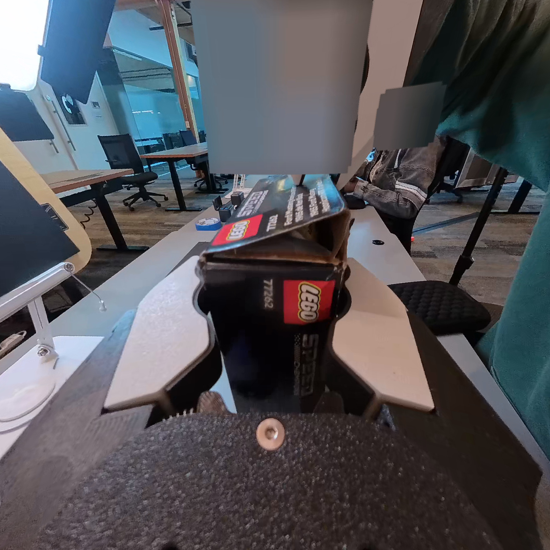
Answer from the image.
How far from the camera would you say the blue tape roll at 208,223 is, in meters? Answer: 0.853 m or so.
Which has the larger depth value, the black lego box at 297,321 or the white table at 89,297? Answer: The white table sits farther back.
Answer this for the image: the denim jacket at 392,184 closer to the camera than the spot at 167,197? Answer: yep
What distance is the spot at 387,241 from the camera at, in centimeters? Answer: Roughly 67.9 cm from the viewpoint.
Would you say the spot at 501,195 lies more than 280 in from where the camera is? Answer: nope
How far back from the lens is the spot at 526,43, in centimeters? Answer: Roughly 22.1 cm.
